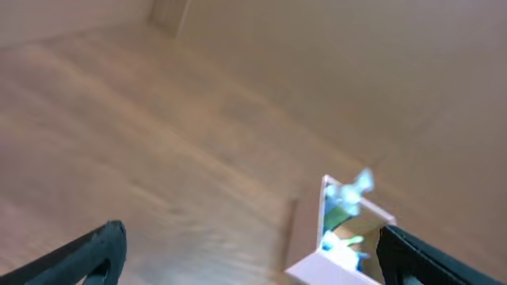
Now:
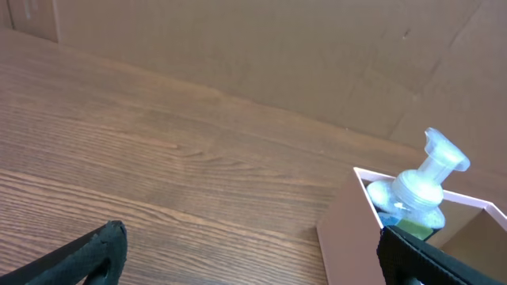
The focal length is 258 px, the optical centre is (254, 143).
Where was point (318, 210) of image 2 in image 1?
[303, 193]
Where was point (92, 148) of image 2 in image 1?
[196, 121]
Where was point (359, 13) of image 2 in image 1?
[376, 81]
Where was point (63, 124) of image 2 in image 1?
[182, 102]
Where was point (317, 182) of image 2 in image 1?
[309, 179]
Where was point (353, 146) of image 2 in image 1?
[344, 165]
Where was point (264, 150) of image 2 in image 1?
[285, 150]
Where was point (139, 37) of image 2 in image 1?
[228, 50]
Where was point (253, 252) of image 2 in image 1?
[263, 199]
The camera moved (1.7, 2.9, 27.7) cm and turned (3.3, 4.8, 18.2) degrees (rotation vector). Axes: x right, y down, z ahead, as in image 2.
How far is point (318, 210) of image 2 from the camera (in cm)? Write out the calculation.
In image 1: (303, 193)
Lens distortion: small
With the camera's turn undone = (303, 193) rotated by (-3.3, -4.8, -18.2) degrees = (297, 193)
Parallax in x = 297 − 318 = -21 px
Pixels from centre = 297 − 254 = 43 px
Depth = (focal length × move right − pixels from centre × move ahead) / parallax = (258 × 1.7 − 43 × 27.7) / (-21) = (438.6 − 1191.1) / (-21) = -752.5 / (-21) = 35.8 cm
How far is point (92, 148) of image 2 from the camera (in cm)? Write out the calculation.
In image 1: (196, 121)
Lens distortion: small
With the camera's turn undone = (196, 121) rotated by (-3.3, -4.8, -18.2) degrees = (172, 158)
Parallax in x = 172 − 92 = 80 px
Pixels from centre = 172 − 254 = -82 px
Depth = (focal length × move right − pixels from centre × move ahead) / parallax = (258 × 1.7 − (-82) × 27.7) / 80 = (438.6 − (-2271.4)) / 80 = 2710 / 80 = 33.9 cm
